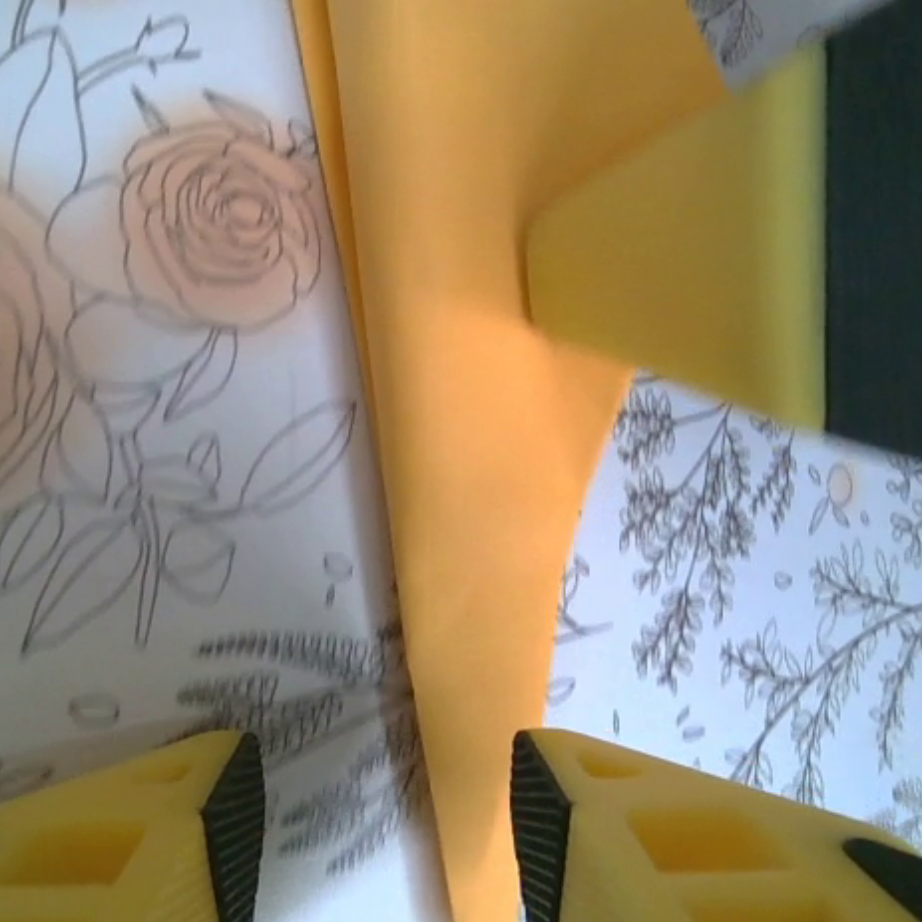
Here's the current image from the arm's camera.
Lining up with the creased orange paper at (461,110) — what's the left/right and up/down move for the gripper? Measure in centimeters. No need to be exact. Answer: 1 right / 7 up
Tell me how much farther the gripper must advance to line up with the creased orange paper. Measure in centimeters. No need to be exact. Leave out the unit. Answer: 4
